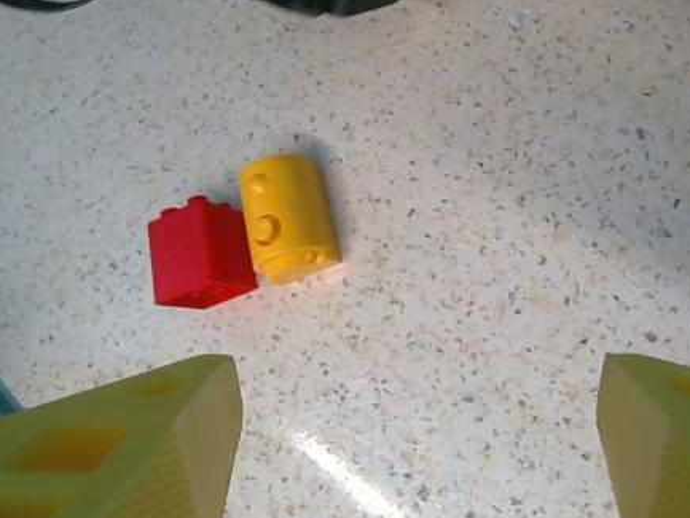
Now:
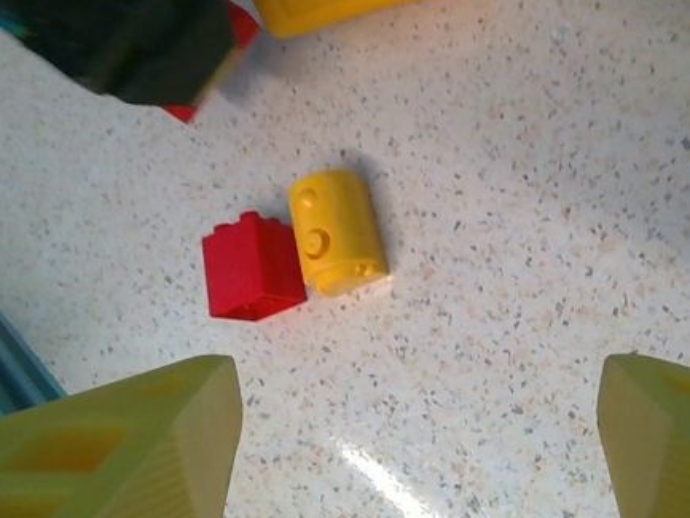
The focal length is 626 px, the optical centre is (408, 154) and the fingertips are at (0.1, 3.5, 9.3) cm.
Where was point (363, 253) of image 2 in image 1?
[315, 240]
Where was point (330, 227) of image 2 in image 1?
[282, 213]
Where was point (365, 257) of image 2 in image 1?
[317, 244]
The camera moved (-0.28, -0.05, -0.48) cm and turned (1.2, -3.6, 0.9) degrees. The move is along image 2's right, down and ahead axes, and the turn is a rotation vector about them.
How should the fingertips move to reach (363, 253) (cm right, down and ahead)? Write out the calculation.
In image 1: (315, 240)
Lens distortion: small
Corrected for the turn = (315, 240) rotated by (-1.2, 3.6, -0.9) degrees = (356, 254)
Parallax in x = 356 - 363 = -7 px, too small to triangulate
Depth by eye ~ 26.4 cm
Right of the camera = (x - centre x) * depth / focal length = (363 - 408) * 26.4 / 626 = -1.9 cm
Down from the camera = (y - centre y) * depth / focal length = (253 - 154) * 26.4 / 626 = 4.2 cm
From the fingertips = (right, down, depth) - fingertips = (-1.9, 4.2, 26.4) - (0.1, 3.5, 9.3) = (-2.0, 0.7, 17.1) cm
If I closed now, would that point be between the fingertips? no
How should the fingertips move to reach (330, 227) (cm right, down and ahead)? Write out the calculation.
In image 1: (282, 213)
Lens distortion: small
Corrected for the turn = (282, 213) rotated by (-1.2, 3.6, -0.9) degrees = (323, 227)
Parallax in x = 323 - 330 = -7 px, too small to triangulate
Depth by eye ~ 26.5 cm
Right of the camera = (x - centre x) * depth / focal length = (330 - 408) * 26.5 / 626 = -3.3 cm
Down from the camera = (y - centre y) * depth / focal length = (227 - 154) * 26.5 / 626 = 3.1 cm
From the fingertips = (right, down, depth) - fingertips = (-3.3, 3.1, 26.5) - (0.1, 3.5, 9.3) = (-3.4, -0.4, 17.2) cm
If I closed now, would that point be between the fingertips? no
